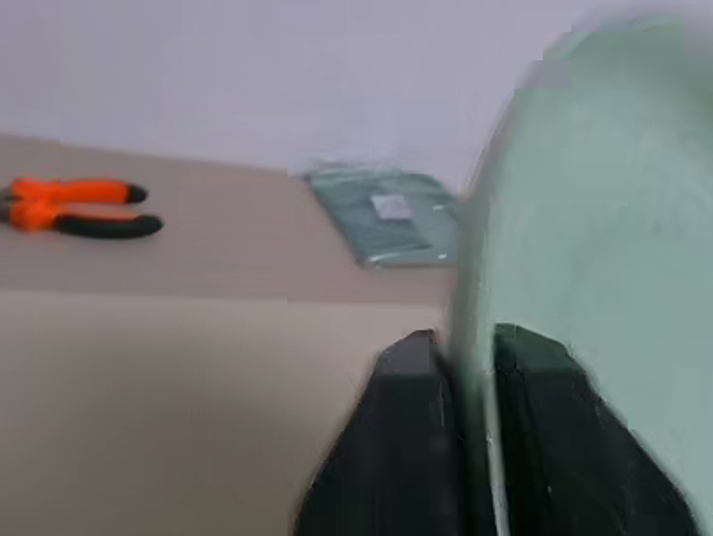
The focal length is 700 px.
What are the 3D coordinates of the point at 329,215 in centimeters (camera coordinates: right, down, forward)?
(-2.3, -4.6, 62.7)

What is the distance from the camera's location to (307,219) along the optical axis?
0.616 meters

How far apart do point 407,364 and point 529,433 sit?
0.017m

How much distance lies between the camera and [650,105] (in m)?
0.156

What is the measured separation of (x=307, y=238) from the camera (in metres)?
0.588

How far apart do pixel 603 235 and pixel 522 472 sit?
8.7cm

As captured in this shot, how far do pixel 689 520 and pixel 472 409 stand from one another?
0.082 ft

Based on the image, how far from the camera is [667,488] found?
63mm

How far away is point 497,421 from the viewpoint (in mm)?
75

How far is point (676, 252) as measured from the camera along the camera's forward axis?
0.519 ft

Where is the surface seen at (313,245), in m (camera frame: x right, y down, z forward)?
(-0.035, -0.018, 0.580)

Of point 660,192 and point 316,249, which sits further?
point 316,249

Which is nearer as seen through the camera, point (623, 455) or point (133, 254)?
point (623, 455)

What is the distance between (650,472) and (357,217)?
55.2cm

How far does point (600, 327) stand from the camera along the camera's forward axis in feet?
0.438

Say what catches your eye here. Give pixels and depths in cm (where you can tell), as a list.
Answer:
- green plate (667,394): 14.3 cm
- clear packet (392,210)

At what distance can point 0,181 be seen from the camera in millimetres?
513
